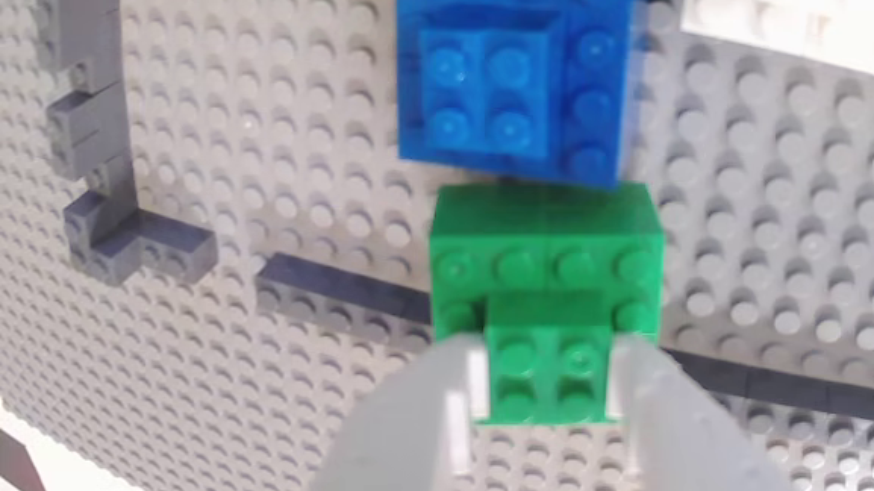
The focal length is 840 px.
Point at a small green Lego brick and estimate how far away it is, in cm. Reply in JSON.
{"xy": [550, 338], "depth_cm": 11.2}
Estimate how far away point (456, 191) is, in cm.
13.5
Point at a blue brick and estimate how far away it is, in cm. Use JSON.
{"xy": [512, 32], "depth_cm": 9.6}
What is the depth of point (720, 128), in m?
0.129
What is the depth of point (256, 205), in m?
0.162
